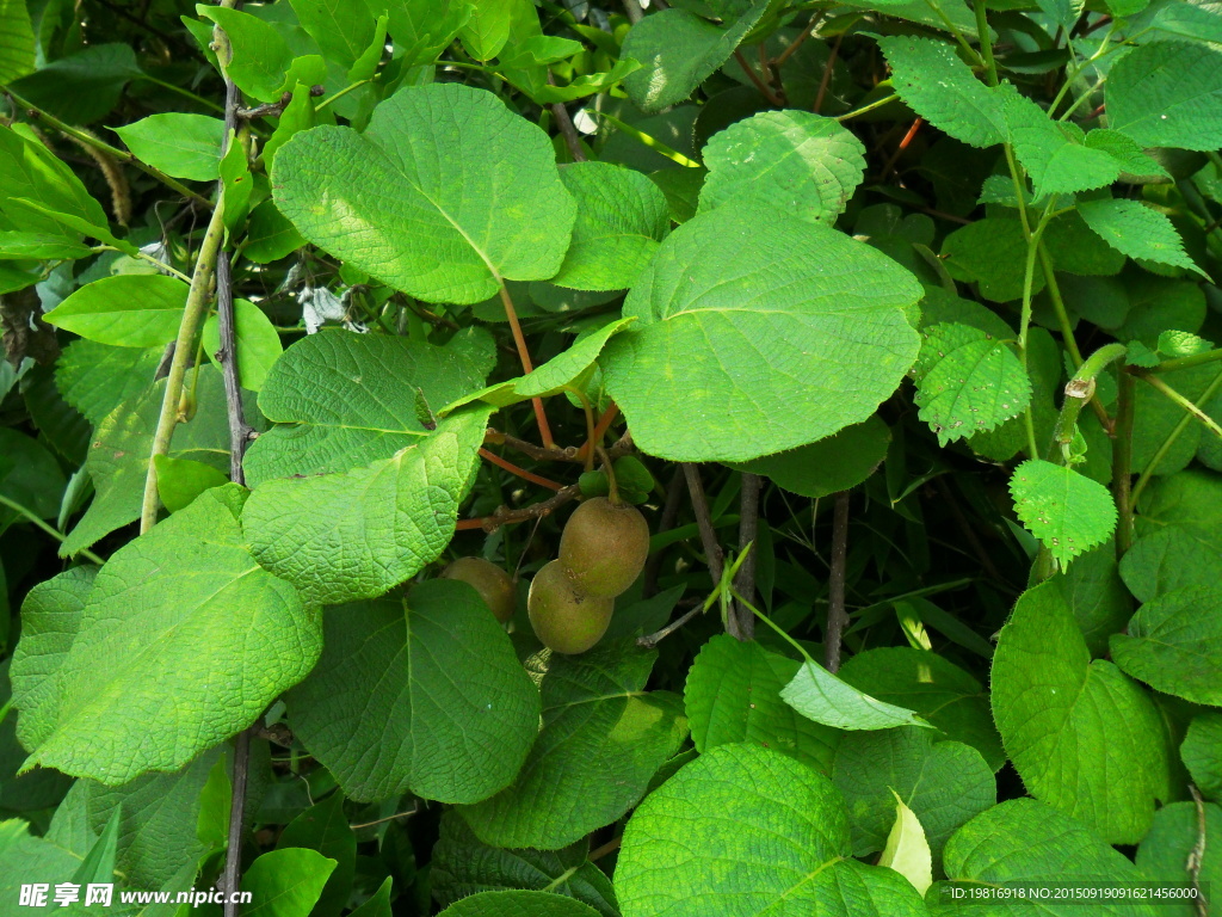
Operator: Range to the brown fuzzy kiwi fruit located at 604,547?
(A) 103.3 inches (B) 61.1 inches (C) 21.4 inches (D) 36.2 inches
Robot: (C)
Operator: Range to the green stem located at 183,356?
(A) 38.2 inches (B) 23.2 inches
Robot: (B)
Operator: Range to the green leaf located at 758,337?
(A) 18.8 inches (B) 9.0 inches
Robot: (A)
Operator: Range to the cluster of kiwi fruit located at 588,574?
(A) 14.1 inches (B) 21.6 inches
Robot: (B)
